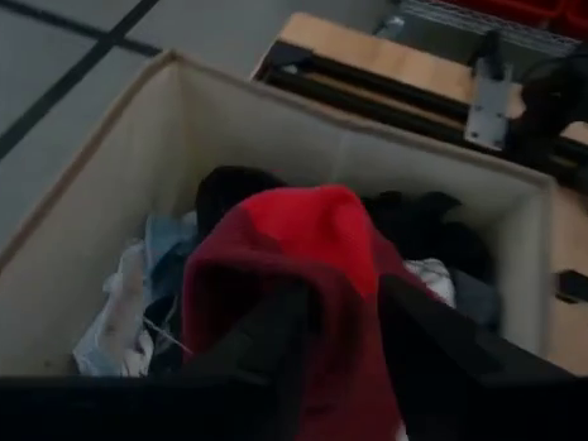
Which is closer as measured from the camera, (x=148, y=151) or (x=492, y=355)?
(x=492, y=355)

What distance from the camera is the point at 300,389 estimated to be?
0.087m

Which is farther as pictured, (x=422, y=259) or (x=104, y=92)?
(x=104, y=92)

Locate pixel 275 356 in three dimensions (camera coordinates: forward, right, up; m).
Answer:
(0.063, -0.003, -0.021)

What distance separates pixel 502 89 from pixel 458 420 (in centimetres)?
67.7

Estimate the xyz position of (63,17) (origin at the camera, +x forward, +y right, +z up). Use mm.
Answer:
(1942, -1078, 956)

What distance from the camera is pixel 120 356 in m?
0.291

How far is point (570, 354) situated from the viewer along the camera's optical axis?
42.3 centimetres

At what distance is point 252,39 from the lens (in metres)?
1.952

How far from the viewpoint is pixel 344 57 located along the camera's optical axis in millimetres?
645

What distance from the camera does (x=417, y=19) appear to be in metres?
1.867

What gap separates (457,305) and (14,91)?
1972 millimetres

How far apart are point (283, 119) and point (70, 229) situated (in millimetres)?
162

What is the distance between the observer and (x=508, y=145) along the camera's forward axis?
0.555 m

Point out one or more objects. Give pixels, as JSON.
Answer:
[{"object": "red garment", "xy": [318, 263]}]

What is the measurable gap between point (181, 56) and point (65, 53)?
1.873m

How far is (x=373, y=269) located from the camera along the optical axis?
0.383ft

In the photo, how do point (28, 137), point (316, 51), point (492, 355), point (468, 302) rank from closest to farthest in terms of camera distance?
1. point (492, 355)
2. point (468, 302)
3. point (316, 51)
4. point (28, 137)
